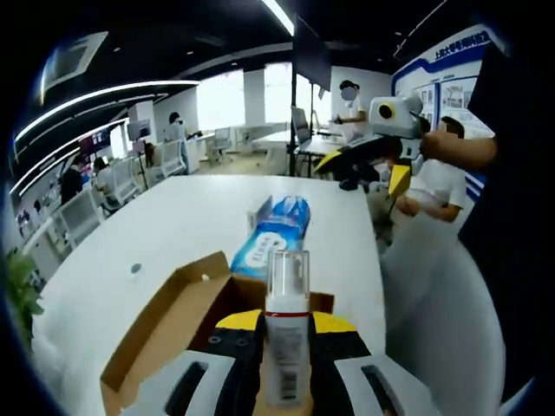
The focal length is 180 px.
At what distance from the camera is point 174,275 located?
312 mm

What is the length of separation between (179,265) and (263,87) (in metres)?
4.736

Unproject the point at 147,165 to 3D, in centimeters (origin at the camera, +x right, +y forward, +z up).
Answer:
(-234.4, 229.4, 102.6)

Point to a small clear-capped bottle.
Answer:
(286, 334)

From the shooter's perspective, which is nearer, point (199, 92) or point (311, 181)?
point (311, 181)

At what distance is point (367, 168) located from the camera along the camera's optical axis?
1613 mm

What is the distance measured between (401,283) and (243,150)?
4660 millimetres

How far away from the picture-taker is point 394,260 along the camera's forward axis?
0.359 m

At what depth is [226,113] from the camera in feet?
13.069

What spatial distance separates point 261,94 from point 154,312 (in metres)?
4.843

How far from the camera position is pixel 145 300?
0.294 metres

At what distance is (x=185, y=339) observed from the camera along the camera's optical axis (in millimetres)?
173

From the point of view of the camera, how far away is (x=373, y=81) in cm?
269.9

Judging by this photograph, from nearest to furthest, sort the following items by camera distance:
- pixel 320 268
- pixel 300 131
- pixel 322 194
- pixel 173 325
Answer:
pixel 173 325 → pixel 320 268 → pixel 322 194 → pixel 300 131

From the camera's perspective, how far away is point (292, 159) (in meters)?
1.053

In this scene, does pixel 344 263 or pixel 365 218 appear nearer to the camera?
pixel 344 263

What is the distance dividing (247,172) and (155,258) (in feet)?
9.891

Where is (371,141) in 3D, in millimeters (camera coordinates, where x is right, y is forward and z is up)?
(131, 241, 132)
